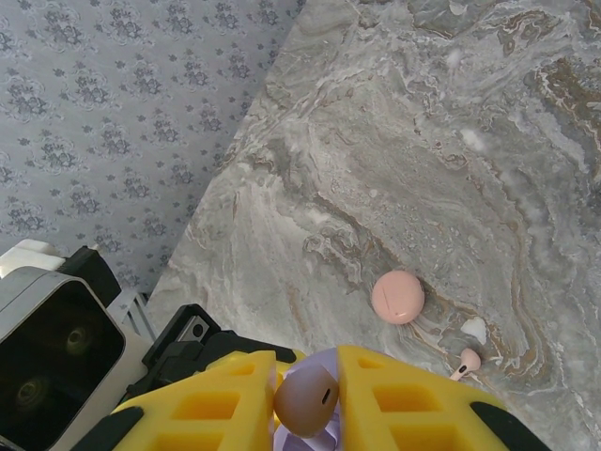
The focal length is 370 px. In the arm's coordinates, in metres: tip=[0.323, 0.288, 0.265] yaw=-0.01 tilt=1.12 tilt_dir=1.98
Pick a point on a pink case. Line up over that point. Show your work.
Pink case: pixel (397, 297)
Spot straight below the gripper: (305, 364)
Offset right in the picture ≈ -0.080 m, after correcting for the viewing angle (in raw pixels, the point is right of the landing spot)
Offset up in the picture ≈ 0.093 m
Picture right, in the arm's axes = (cos(yaw), sin(yaw)) = (cos(-0.01), sin(-0.01)) = (1.000, -0.010)
Picture up, in the arm's axes = (-sin(yaw), cos(yaw)) = (0.010, 1.000)
Move = offset right × picture right + offset up × picture up = -0.080 × (1.000, -0.010) + 0.093 × (0.010, 1.000) = (-0.079, 0.094) m
Target = tip + move = (0.323, 0.288) + (-0.079, 0.094) = (0.244, 0.382) m
Distance to move = √((-0.079)² + 0.094²) = 0.123 m
Lined up before moving (within 0.02 m)? 0.123 ≥ 0.02, so no
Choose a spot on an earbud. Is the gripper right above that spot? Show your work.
Earbud: pixel (306, 402)
Spot straight below the gripper: (305, 364)
Offset right in the picture ≈ 0.004 m
Offset up in the picture ≈ -0.010 m
Picture right, in the arm's axes = (cos(yaw), sin(yaw)) = (cos(-0.01), sin(-0.01)) = (1.000, -0.010)
Picture up, in the arm's axes = (-sin(yaw), cos(yaw)) = (0.010, 1.000)
Move = offset right × picture right + offset up × picture up = 0.004 × (1.000, -0.010) + (-0.010) × (0.010, 1.000) = (0.004, -0.010) m
Target = tip + move = (0.323, 0.288) + (0.004, -0.010) = (0.327, 0.278) m
Distance to move = √(0.004² + (-0.010)²) = 0.011 m
Lined up (within 0.02 m)? 0.011 < 0.02, so yes
